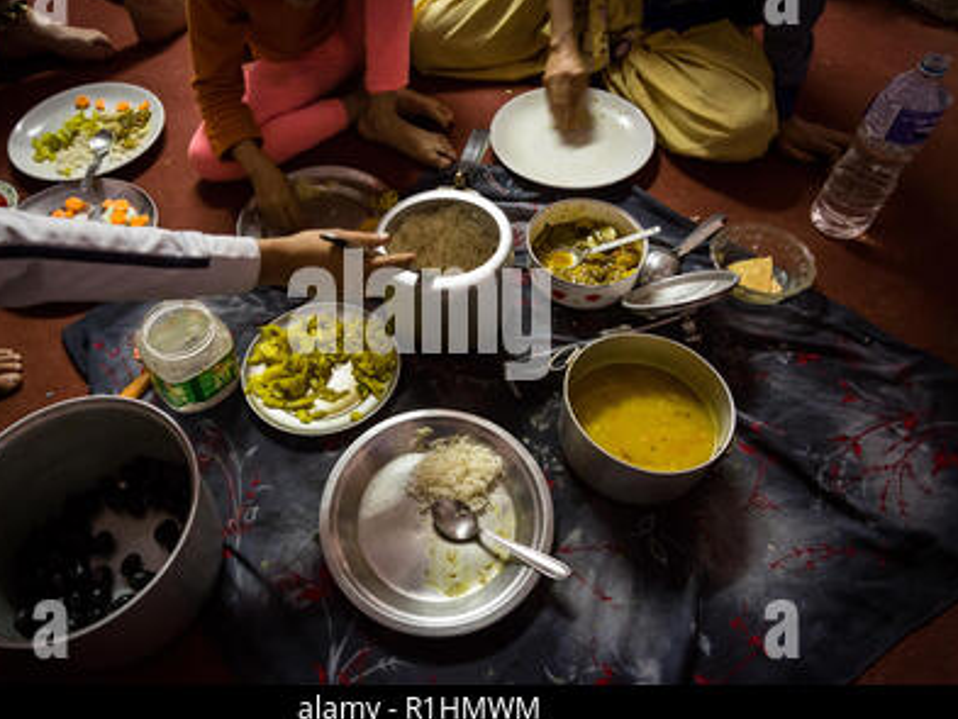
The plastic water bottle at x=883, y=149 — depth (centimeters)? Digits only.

100.2

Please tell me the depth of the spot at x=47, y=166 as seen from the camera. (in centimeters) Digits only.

120.3

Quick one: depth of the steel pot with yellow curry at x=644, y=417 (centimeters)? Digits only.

80.1

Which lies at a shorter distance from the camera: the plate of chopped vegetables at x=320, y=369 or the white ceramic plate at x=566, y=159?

plate of chopped vegetables

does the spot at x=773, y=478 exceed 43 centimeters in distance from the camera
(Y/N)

Y

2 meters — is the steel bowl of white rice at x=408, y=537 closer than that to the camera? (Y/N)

Y

